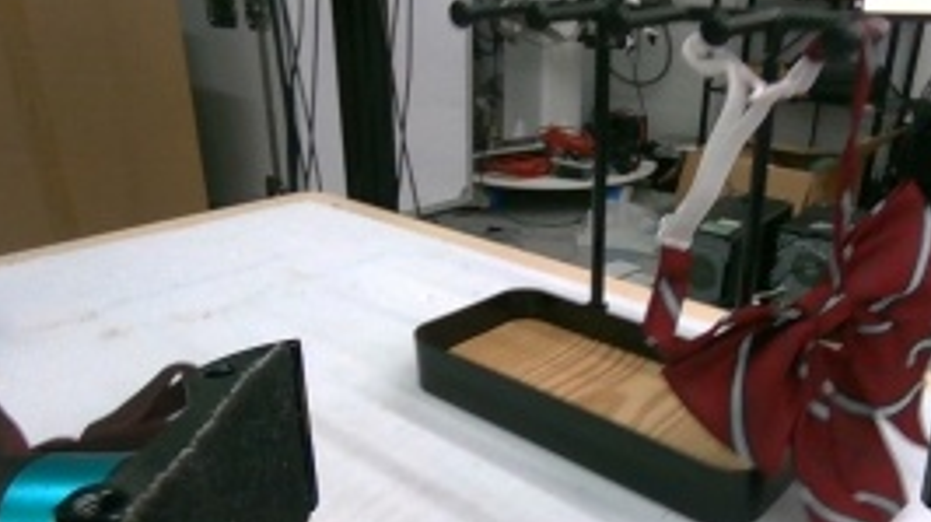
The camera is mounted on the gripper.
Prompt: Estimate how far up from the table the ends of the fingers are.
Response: roughly 14.2 cm

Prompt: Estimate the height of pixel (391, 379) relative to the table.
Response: roughly 0.0 cm

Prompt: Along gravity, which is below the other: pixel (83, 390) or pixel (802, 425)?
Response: pixel (83, 390)

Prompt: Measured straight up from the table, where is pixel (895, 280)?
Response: roughly 9.7 cm

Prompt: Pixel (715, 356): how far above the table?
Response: roughly 7.2 cm

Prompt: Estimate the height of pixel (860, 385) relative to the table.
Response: roughly 5.6 cm

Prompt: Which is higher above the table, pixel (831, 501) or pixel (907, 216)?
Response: pixel (907, 216)

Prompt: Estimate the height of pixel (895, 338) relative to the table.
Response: roughly 7.3 cm

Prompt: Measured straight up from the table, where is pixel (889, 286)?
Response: roughly 9.6 cm

